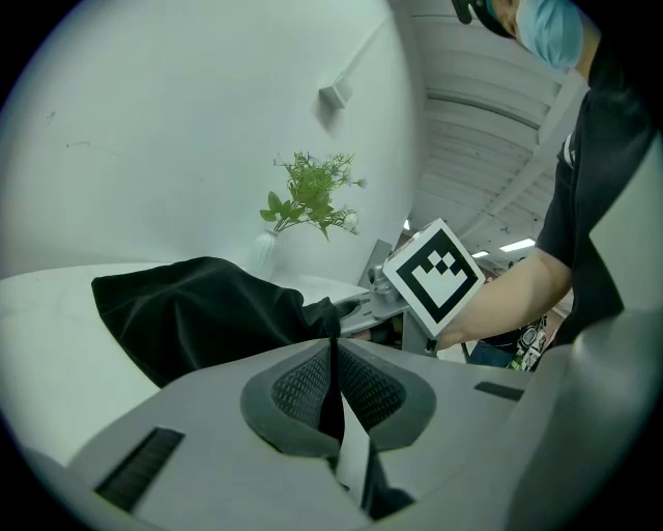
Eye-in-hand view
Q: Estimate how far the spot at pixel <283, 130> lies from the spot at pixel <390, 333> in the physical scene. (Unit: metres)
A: Somewhere around 0.460 m.
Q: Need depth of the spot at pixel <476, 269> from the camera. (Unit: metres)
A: It's 0.097 m away.
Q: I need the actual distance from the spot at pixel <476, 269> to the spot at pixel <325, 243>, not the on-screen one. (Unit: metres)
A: Just about 0.606 m.
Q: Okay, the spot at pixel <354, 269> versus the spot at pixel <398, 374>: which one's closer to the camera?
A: The spot at pixel <398, 374> is in front.
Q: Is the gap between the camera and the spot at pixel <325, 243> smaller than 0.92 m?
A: yes
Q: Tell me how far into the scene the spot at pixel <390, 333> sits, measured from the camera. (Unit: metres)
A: Approximately 0.119 m.
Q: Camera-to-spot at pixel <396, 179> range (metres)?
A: Around 1.085 m.
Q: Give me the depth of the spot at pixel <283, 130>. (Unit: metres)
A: 0.306 m.
